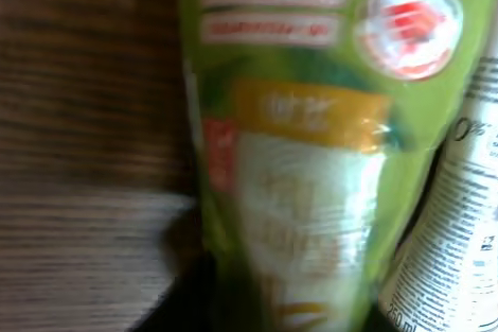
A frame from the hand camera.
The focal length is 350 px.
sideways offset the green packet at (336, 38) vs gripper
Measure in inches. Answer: right by 0.6
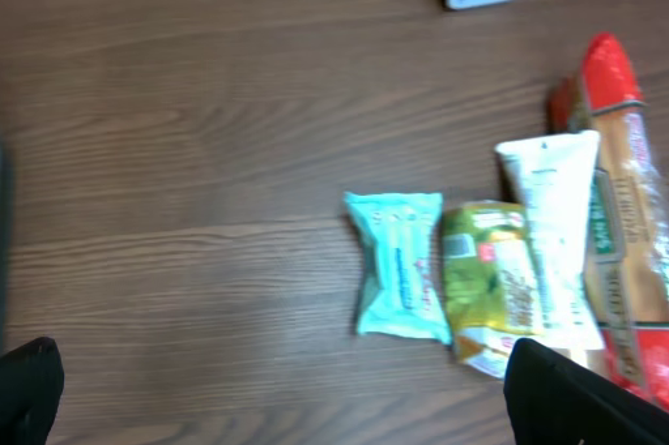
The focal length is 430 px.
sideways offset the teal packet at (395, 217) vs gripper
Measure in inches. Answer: right by 4.0
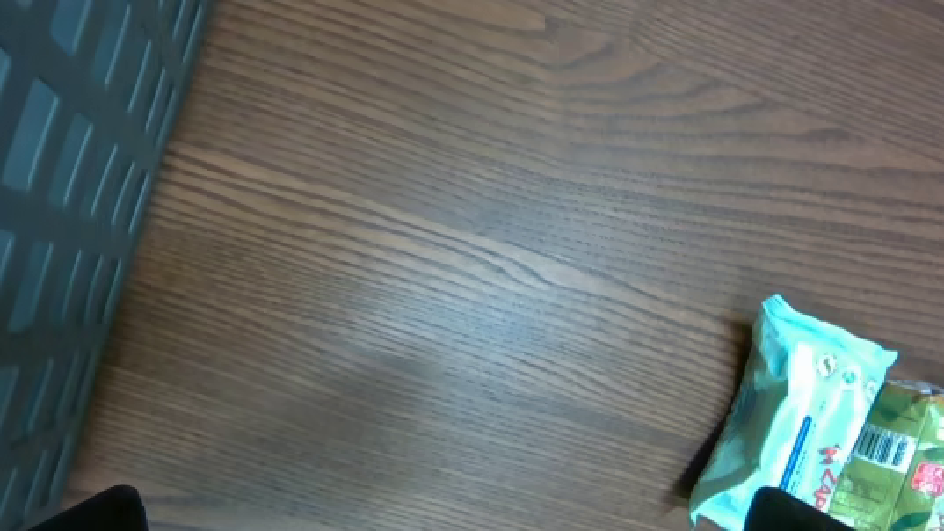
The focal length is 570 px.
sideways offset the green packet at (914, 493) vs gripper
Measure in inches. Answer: right by 9.8
